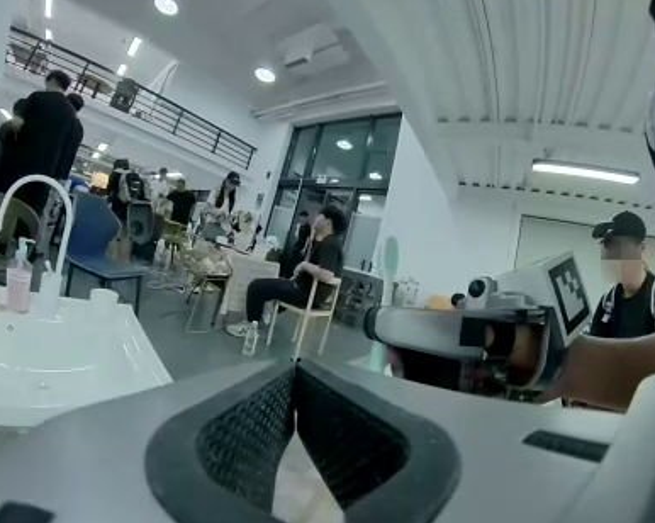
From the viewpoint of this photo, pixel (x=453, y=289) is 3.9 m away.
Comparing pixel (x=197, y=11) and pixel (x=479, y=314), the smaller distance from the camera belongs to pixel (x=479, y=314).
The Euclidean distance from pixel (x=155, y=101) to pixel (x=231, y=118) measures 2.2 m.
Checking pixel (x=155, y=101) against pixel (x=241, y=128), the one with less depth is pixel (x=155, y=101).
